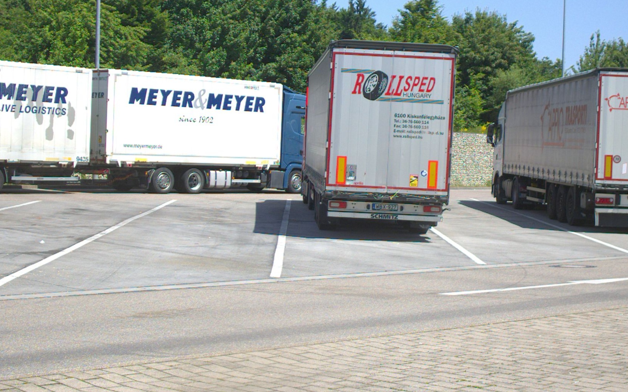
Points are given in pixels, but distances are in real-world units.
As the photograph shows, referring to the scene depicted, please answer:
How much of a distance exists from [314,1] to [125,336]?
51.5m

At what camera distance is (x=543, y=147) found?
40517 millimetres

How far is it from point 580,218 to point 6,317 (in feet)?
78.5

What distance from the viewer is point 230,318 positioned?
44.2ft

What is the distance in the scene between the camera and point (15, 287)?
16.5m

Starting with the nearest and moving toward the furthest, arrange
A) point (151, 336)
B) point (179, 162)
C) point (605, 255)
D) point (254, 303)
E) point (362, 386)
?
point (362, 386), point (151, 336), point (254, 303), point (605, 255), point (179, 162)

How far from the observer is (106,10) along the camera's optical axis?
5263 cm

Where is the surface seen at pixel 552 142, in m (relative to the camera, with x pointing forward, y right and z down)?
(39.19, 7.09, -1.58)

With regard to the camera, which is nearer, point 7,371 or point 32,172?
point 7,371

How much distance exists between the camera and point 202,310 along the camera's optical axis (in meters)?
14.3

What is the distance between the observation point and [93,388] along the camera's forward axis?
26.8ft

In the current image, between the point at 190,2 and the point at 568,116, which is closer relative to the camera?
the point at 568,116

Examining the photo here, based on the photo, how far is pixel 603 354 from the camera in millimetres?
10271

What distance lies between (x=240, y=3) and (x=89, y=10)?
30.4ft

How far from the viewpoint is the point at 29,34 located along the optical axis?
51.8m

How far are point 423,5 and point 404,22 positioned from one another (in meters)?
1.59

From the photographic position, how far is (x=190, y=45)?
56.4m

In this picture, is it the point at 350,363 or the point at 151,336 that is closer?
the point at 350,363

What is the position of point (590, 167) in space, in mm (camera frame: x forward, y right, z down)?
(33934, 7100, -740)

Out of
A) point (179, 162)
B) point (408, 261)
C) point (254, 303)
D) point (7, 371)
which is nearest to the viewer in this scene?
point (7, 371)

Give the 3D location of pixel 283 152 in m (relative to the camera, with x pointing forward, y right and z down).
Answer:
(47.97, -1.11, -1.57)

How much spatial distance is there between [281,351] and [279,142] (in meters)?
38.2

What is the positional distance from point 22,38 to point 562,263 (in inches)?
1285
